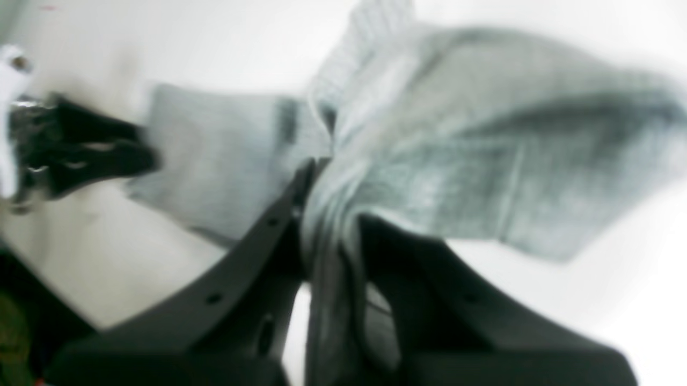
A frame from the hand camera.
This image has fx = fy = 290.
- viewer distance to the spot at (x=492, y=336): 0.048 metres
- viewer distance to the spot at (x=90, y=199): 0.343 metres
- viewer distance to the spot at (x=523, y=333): 0.048 metres
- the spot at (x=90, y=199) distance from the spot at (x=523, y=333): 0.441 metres
